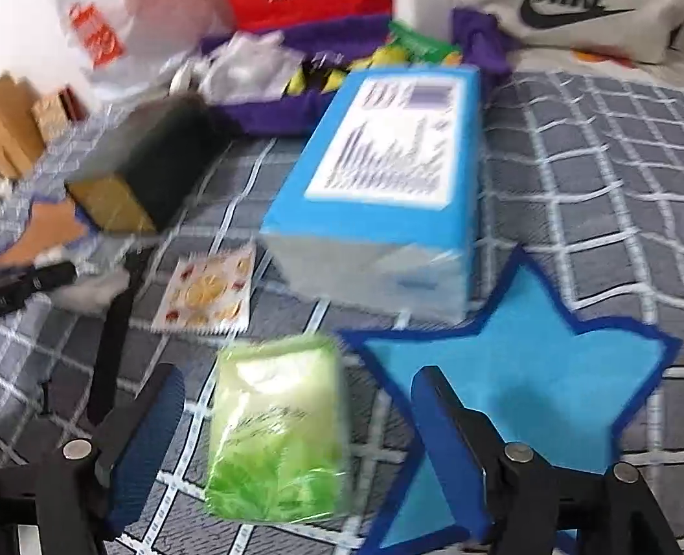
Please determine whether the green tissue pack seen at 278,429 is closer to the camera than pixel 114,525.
no

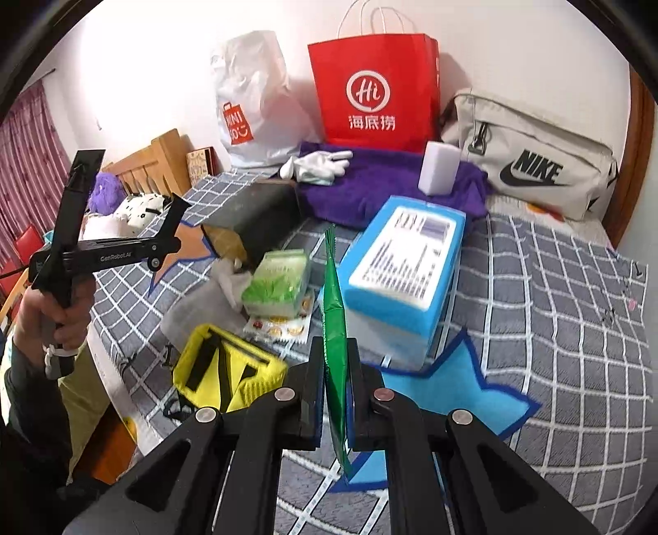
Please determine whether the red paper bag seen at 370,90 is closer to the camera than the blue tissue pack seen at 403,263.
no

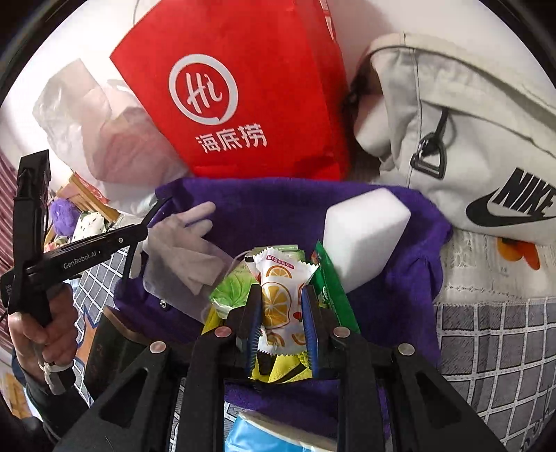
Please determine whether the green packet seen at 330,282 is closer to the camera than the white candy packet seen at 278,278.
no

